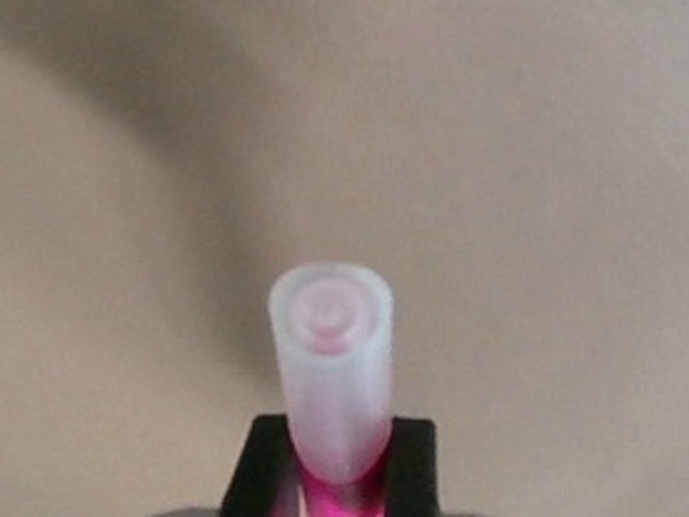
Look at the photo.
Q1. From the camera's viewpoint, is the pink marker located at (340, 480) closer in than the spot at pixel (108, 1)? Answer in JSON.
A1. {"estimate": true}

Q2. The spot at pixel (123, 395) vs the spot at pixel (418, 36): how much deeper into the scene is the first in mm? A rough figure will do. Answer in JSON.
A2. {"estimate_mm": 80}

Q3. Next: depth of the spot at pixel (562, 233) minus depth of the spot at pixel (418, 56). Give it in mm. A rough figure will do. Answer in JSON.
A3. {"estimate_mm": 29}

Q4. Measure the pink marker located at (340, 480) to the spot at pixel (123, 395), straight line. Give it in mm. A rough figure will do. Answer in JSON.
A4. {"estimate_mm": 134}

